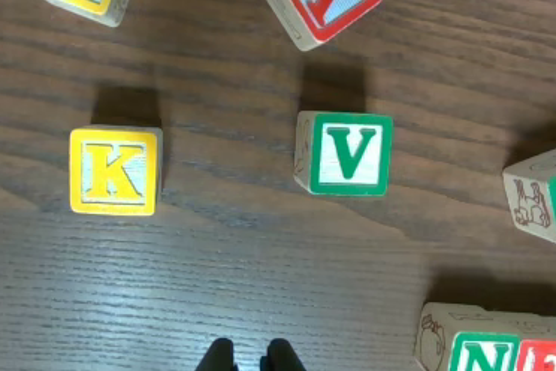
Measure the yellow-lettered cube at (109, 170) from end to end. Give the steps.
Actual size ≈ 3.1 cm
Opposite edges: (70, 170), (159, 170)
Size in the image = 159 − 70 = 89 px
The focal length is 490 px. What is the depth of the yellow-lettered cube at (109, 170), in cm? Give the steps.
Distance from the camera = focal length × actual size ÷ size in the image = 490 × 3.1 ÷ 89 = 17.1 cm
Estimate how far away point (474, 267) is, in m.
0.23
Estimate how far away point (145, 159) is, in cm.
17.3
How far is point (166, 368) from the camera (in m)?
0.22
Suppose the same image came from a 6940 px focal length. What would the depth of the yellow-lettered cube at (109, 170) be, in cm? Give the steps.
Distance from the camera = focal length × actual size ÷ size in the image = 6940 × 3.1 ÷ 89 = 241.7 cm
